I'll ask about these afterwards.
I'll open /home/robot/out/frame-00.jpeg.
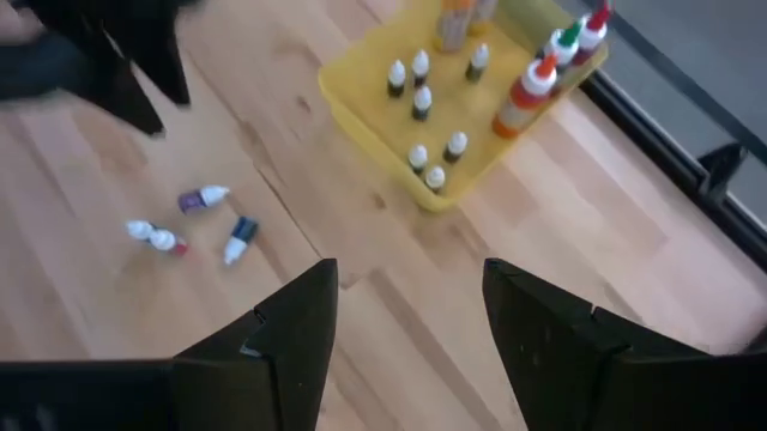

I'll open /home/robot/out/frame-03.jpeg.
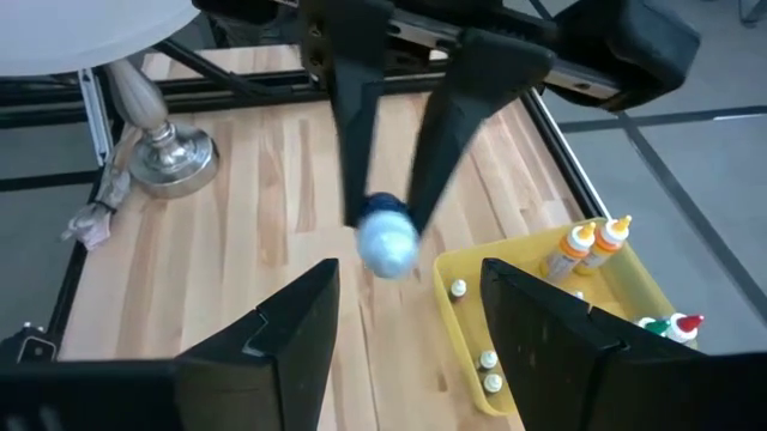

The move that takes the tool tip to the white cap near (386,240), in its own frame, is 9 mm left, 10 mm up and 4 mm forward.
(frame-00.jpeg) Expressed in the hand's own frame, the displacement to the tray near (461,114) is 81 mm right, 5 mm up and 358 mm forward.
